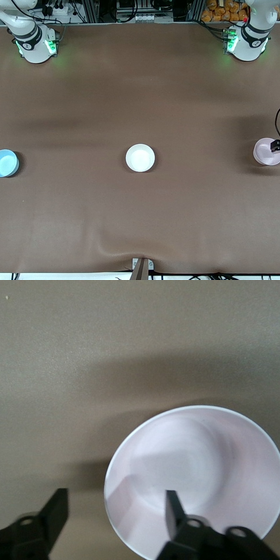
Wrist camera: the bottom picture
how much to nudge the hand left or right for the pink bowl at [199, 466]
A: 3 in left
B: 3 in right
B
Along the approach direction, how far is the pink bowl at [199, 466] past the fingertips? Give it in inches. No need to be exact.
1 in.
